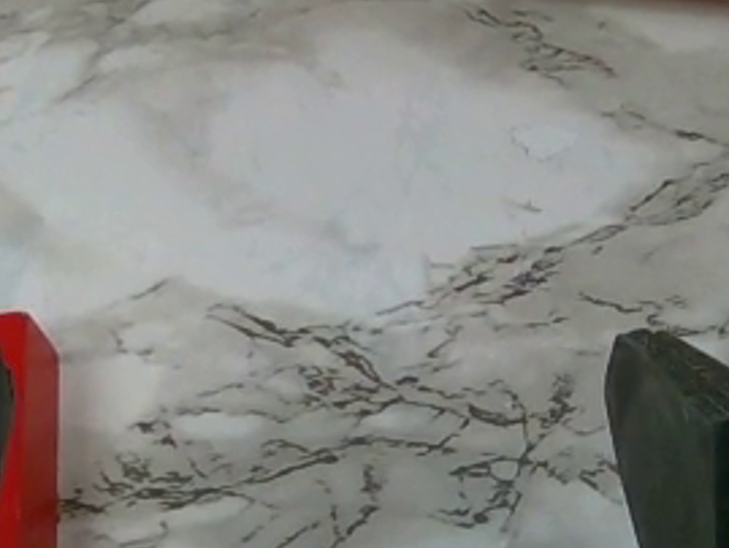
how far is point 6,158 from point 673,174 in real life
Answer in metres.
about 0.161 metres
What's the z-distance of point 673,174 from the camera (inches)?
about 9.5 inches
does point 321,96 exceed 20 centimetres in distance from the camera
yes
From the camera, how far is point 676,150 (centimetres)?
about 24.5 centimetres
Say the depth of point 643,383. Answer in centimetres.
about 13.6 centimetres
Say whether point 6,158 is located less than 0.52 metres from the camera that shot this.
yes
